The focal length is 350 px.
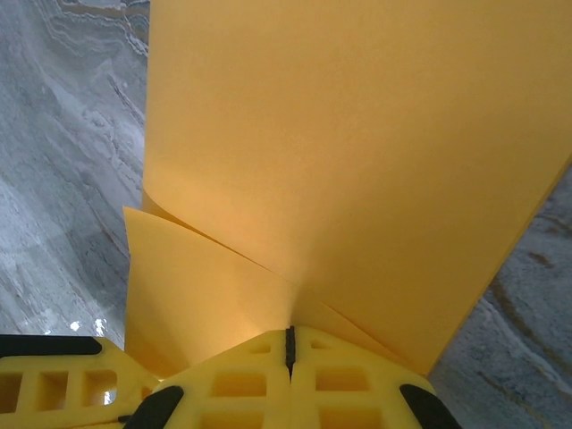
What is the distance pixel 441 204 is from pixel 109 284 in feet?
0.457

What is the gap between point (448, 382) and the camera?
0.242ft

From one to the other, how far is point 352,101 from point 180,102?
5.0 cm

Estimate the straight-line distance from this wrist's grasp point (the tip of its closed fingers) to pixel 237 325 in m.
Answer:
0.021

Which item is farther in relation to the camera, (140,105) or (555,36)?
(140,105)

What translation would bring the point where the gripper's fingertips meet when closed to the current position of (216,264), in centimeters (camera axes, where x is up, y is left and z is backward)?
(2.1, 2.2, -0.9)

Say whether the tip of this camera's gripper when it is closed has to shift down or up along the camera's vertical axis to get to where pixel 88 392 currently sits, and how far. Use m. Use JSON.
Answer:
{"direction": "down", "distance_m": 0.021}

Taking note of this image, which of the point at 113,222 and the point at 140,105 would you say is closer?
the point at 140,105

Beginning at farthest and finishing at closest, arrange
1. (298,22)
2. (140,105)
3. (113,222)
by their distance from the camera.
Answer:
(113,222) > (140,105) > (298,22)

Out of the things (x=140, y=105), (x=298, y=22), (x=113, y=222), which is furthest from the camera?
(x=113, y=222)

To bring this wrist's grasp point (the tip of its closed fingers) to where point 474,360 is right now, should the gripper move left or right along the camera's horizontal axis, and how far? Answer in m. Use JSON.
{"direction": "right", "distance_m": 0.036}

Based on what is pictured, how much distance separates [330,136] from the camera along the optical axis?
0.237 feet

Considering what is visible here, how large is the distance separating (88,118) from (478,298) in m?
0.130

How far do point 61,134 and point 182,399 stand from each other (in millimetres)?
121

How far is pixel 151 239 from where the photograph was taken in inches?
4.61

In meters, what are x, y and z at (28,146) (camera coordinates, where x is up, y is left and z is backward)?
(0.031, 0.116, -0.155)

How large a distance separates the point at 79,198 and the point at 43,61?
5.2cm

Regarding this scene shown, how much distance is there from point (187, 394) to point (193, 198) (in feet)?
0.180

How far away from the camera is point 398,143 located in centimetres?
6.5

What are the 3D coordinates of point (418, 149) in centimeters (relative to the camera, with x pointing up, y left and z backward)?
(1.2, -2.4, -6.3)

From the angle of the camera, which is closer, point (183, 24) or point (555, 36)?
point (555, 36)

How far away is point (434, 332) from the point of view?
0.236 feet

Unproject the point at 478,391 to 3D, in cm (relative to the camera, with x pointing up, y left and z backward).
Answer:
(-3.6, -3.9, -7.0)

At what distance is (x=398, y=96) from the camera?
63 mm

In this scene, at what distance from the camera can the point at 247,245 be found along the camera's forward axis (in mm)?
95

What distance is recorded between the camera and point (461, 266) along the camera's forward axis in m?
0.065

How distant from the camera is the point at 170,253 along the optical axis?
11.4 centimetres
